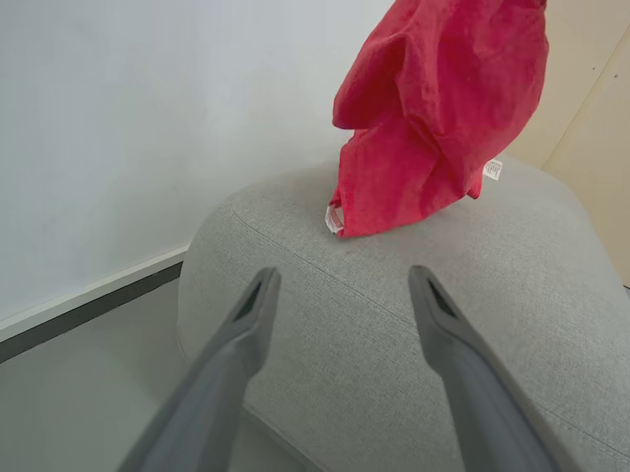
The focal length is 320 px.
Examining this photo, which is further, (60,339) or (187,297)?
(60,339)

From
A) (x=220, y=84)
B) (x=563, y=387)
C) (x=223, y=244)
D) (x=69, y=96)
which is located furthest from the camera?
(x=220, y=84)

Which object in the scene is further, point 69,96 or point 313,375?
point 69,96

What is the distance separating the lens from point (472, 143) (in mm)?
289

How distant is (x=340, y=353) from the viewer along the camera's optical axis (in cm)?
29.2

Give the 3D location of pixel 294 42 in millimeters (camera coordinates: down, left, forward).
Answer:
(-391, 39, 667)

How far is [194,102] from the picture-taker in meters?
0.550

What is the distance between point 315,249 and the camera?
0.325m

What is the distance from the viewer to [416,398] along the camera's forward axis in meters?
0.264

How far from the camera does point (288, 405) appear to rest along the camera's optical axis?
0.344 meters

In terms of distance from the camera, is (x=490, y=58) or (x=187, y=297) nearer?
(x=490, y=58)

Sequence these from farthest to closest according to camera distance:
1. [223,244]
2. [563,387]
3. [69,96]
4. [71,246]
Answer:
[71,246]
[69,96]
[223,244]
[563,387]

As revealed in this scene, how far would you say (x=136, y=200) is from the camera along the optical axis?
0.551 m

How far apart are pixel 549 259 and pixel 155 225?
628 millimetres

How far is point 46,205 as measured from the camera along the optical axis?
0.438 metres

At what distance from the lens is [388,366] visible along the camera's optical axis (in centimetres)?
27.5

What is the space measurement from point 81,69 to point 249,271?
322mm

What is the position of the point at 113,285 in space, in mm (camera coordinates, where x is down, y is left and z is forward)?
(87, 350, 578)

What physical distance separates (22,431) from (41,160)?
344 mm

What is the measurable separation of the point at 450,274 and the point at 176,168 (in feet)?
1.605

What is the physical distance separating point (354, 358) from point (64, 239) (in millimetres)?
455

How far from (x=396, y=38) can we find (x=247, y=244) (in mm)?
229

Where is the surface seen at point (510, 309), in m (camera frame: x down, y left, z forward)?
(0.071, -0.189, 0.294)
